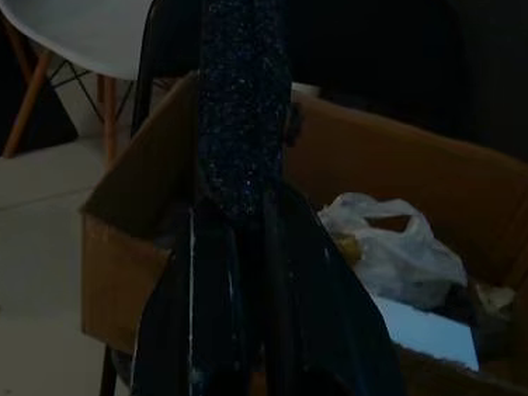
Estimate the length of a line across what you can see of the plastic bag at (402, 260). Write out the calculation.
Physical size ≈ 15.1 cm
Opposite edges: (348, 194), (439, 305)
Size in pixels = √((439 − 348)² + (305 − 194)²) = 144 px
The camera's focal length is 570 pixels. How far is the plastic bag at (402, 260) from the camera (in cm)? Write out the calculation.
Distance from the camera = focal length × physical size ÷ size in pixels = 570 × 15.1 ÷ 144 = 59.8 cm
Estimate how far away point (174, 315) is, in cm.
7.6
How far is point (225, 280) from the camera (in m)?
0.080
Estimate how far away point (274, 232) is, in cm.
8.8
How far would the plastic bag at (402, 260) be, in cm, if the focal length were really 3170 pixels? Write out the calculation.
Distance from the camera = focal length × physical size ÷ size in pixels = 3170 × 15.1 ÷ 144 = 332.4 cm
